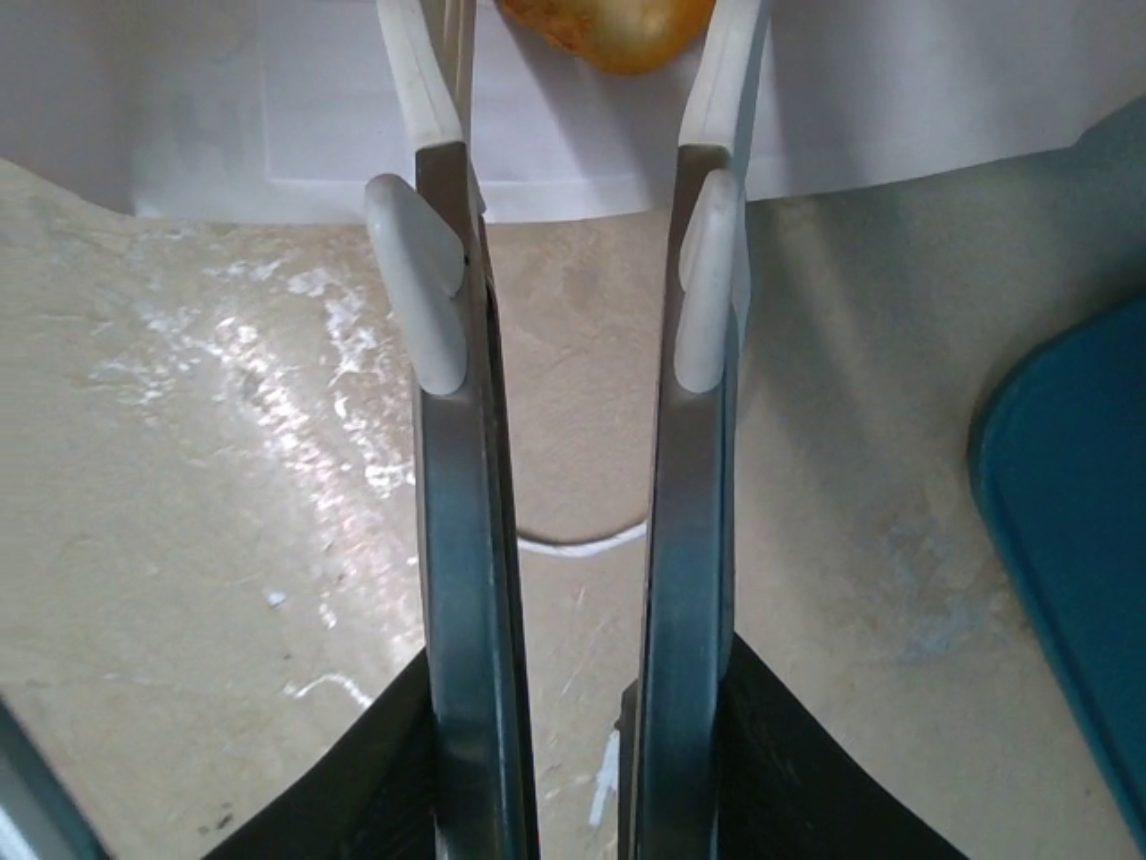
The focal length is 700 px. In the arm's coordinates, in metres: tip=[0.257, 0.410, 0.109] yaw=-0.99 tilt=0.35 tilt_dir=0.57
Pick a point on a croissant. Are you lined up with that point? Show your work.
Croissant: pixel (627, 36)
Spot straight below the gripper: (584, 496)
Error right in the picture ≈ 0.011 m
Error up in the picture ≈ 0.109 m
Picture right, in the arm's axes = (cos(yaw), sin(yaw)) = (cos(-0.99), sin(-0.99)) = (0.549, -0.836)
Picture up, in the arm's axes = (-sin(yaw), cos(yaw)) = (0.836, 0.549)
Move = error right × picture right + error up × picture up = 0.011 × (0.549, -0.836) + 0.109 × (0.836, 0.549) = (0.097, 0.051) m
New position = tip + move = (0.257, 0.410) + (0.097, 0.051) = (0.354, 0.461) m
Distance to move = √(0.097² + 0.051²) = 0.110 m
Lined up (within 0.02 m)? 0.110 ≥ 0.02, so no
